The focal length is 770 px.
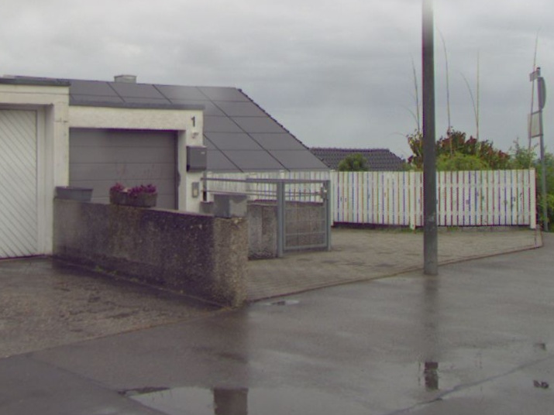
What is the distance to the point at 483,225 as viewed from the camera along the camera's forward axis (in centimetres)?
1539

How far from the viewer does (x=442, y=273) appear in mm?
9454

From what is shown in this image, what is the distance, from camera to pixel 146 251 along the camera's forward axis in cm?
863

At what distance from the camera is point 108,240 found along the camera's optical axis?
9296 mm

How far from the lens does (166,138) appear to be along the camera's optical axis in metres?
12.9

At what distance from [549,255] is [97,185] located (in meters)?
6.39

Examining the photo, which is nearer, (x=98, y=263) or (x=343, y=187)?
(x=98, y=263)

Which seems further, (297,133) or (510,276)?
(297,133)

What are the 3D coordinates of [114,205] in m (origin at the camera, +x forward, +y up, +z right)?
(9.14, 0.01, -1.95)

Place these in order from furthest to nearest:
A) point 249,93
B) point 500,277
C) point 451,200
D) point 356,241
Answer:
point 249,93, point 451,200, point 356,241, point 500,277

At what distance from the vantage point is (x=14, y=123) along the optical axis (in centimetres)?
1006

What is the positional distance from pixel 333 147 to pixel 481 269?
28.4 meters

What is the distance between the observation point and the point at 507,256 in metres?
10.9

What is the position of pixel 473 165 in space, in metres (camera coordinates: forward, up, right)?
(16.01, 0.83, 3.69)

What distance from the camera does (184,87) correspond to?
2451 cm

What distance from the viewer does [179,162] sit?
13.0 meters

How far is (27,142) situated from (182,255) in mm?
3483

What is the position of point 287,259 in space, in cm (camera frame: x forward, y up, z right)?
(1121, -70, 11)

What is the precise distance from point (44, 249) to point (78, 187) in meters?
1.52

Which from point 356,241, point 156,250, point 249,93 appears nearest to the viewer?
point 156,250

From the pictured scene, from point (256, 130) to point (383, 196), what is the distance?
8.68 m

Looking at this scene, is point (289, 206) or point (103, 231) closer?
point (103, 231)

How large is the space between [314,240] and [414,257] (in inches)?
94.3
